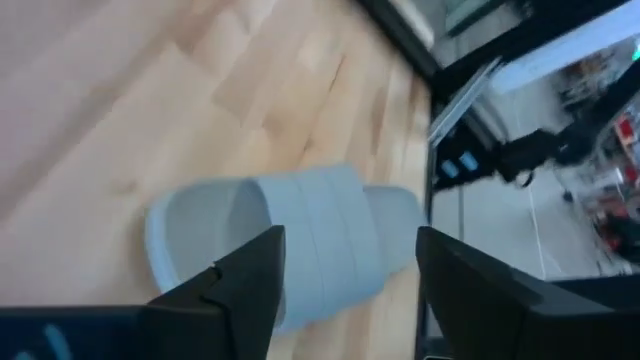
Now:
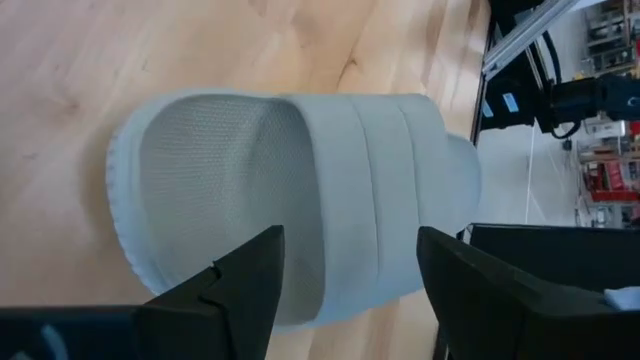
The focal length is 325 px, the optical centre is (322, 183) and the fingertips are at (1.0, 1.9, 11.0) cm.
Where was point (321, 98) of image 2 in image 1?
[273, 176]
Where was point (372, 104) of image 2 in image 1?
[307, 175]
